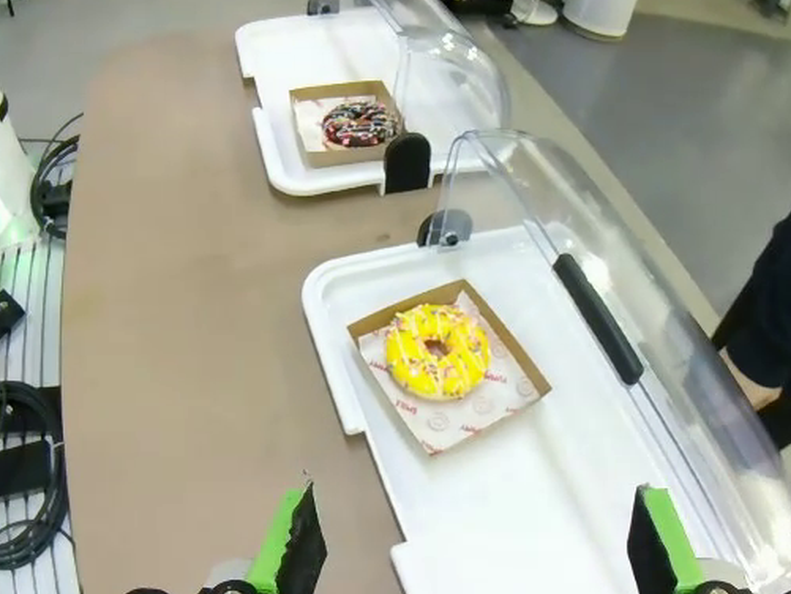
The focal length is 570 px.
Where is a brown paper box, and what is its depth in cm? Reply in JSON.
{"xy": [442, 294], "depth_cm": 54.0}
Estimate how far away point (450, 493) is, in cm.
45.4
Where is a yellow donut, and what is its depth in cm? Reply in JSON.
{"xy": [433, 329], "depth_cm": 51.1}
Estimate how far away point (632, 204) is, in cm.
205.2
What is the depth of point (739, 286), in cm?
201.2
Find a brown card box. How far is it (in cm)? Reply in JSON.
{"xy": [330, 157], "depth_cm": 62.8}
